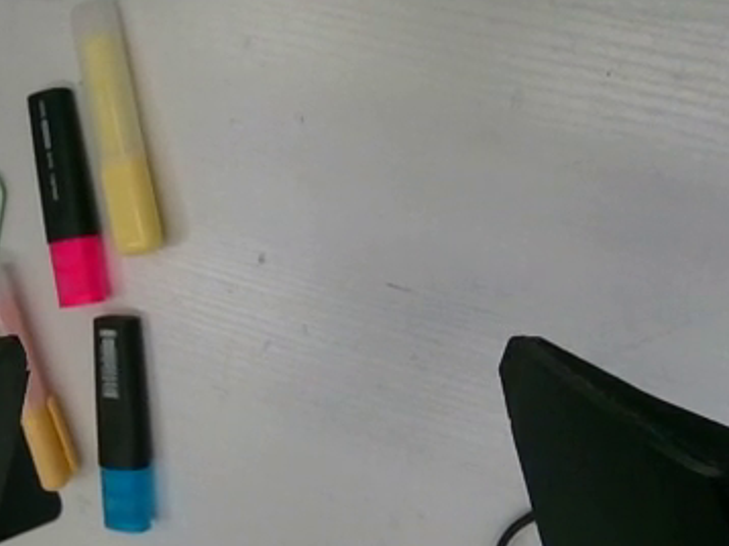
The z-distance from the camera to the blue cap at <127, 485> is 38.4 centimetres.
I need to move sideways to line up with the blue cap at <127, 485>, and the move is 6.6 centimetres left.
